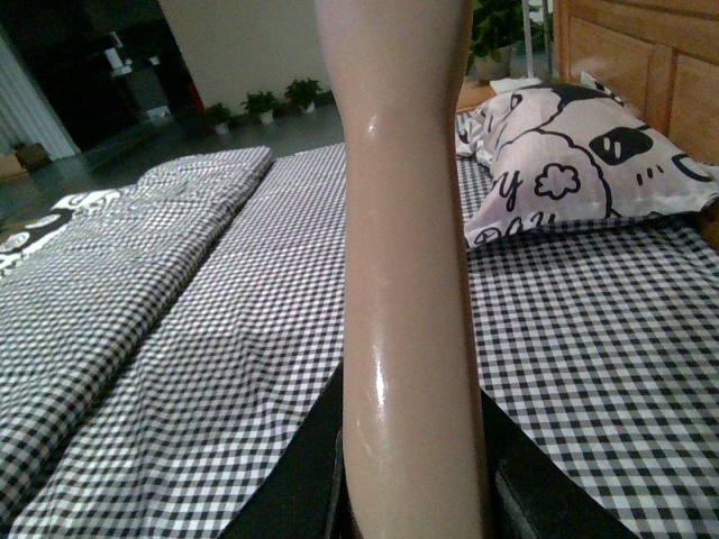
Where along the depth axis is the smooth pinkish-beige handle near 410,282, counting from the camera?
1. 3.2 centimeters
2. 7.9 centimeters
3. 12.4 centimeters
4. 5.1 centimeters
2
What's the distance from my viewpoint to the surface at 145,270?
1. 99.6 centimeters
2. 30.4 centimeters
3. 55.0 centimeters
1
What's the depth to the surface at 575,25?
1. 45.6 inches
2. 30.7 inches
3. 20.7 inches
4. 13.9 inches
1
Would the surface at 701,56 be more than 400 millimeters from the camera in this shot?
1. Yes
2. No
1
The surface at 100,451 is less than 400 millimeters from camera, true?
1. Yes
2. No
2
